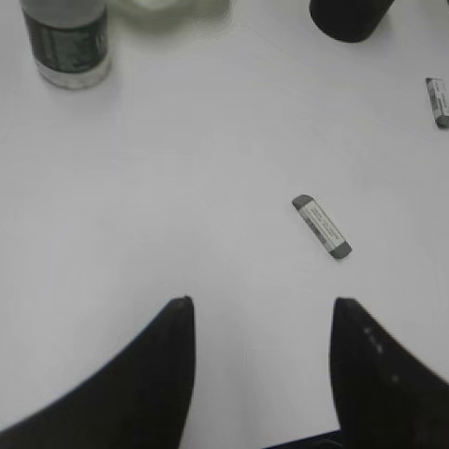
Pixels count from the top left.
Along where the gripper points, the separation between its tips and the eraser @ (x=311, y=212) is 0.264 metres.
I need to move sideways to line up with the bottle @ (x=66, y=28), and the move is 0.134 metres left.
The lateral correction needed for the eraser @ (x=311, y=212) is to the right.
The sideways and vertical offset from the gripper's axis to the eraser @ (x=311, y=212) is 0.047 metres right and 0.071 metres down.
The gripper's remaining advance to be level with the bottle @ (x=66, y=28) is 0.247 metres.
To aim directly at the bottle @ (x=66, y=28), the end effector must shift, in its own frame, up.
